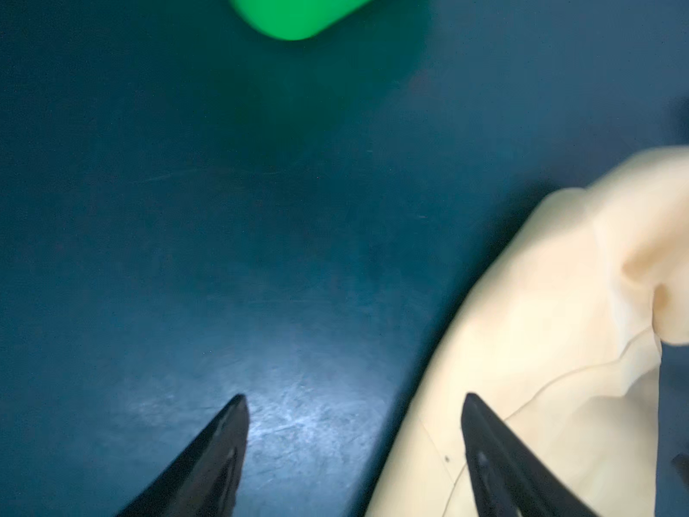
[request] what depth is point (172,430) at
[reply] 17.8 cm
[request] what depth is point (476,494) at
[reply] 8.4 cm
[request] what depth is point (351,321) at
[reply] 20.8 cm
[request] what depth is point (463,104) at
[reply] 23.4 cm
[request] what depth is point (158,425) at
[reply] 17.6 cm
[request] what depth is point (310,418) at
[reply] 20.1 cm
